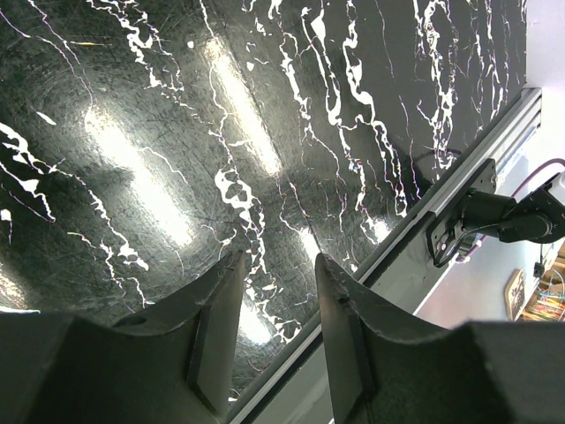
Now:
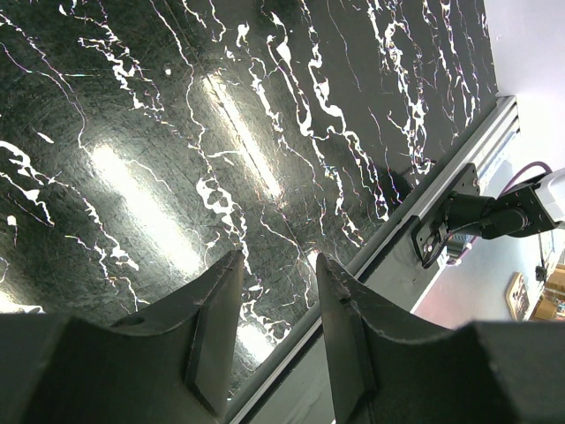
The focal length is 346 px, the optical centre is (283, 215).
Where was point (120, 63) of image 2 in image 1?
[136, 31]
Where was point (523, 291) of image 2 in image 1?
[521, 287]
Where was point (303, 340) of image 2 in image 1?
[309, 339]
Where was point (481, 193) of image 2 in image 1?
[497, 191]
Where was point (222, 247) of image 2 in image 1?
[237, 245]
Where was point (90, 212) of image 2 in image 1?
[96, 206]
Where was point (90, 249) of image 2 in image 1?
[95, 247]
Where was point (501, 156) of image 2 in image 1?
[520, 152]
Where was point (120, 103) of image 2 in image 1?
[134, 80]
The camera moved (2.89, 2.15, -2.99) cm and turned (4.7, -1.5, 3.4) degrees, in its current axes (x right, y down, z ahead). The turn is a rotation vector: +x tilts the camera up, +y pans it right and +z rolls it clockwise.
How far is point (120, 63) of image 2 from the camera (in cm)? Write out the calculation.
Same point in image 1: (136, 31)
Lens distortion: small
Corrected for the turn = (136, 31) rotated by (-4.7, 1.5, -3.4) degrees = (143, 76)
Parallax in x = 143 - 120 = 23 px
Pixels from centre = 143 - 283 = -140 px
Depth = (focal length * move right - pixels from centre * move ahead) / parallax = (346 * 2.89 - (-140) * (-2.99)) / 23 = (999.94 - 418.6) / 23 = 581.34 / 23 = 25.3 cm
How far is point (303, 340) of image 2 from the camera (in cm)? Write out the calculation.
Same point in image 1: (309, 339)
Lens distortion: small
Corrected for the turn = (309, 339) rotated by (-4.7, 1.5, -3.4) degrees = (328, 370)
Parallax in y = 370 - 340 = 30 px
Pixels from centre = 370 - 215 = 155 px
Depth = (focal length * move down - pixels from centre * move ahead) / parallax = (346 * 2.15 - 155 * (-2.99)) / 30 = (743.9 - (-463.45)) / 30 = 1207.35 / 30 = 40.2 cm
